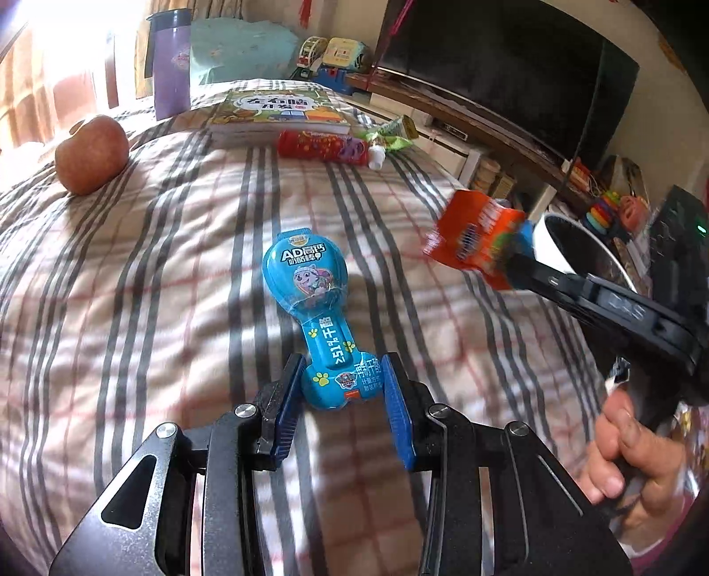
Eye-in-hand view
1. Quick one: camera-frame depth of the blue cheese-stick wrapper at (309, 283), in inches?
5.2 in.
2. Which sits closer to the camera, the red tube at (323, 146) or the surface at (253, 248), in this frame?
The surface at (253, 248).
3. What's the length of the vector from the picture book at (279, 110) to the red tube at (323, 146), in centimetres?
10.6 cm.
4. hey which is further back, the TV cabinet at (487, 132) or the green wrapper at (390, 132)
The TV cabinet.
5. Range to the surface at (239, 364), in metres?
0.117 m.
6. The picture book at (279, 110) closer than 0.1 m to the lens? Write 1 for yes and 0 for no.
0
